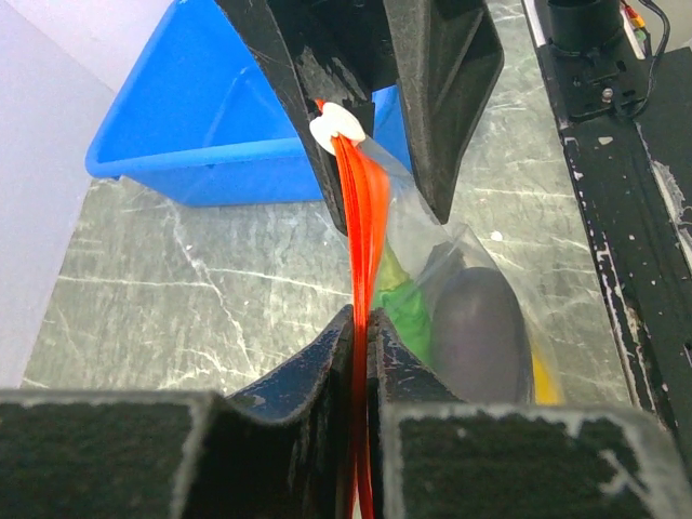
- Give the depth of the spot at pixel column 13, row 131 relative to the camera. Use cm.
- 70.9 centimetres
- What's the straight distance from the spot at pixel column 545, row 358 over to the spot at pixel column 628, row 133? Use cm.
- 21.6 centimetres
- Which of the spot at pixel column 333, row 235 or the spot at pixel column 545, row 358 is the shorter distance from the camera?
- the spot at pixel column 545, row 358
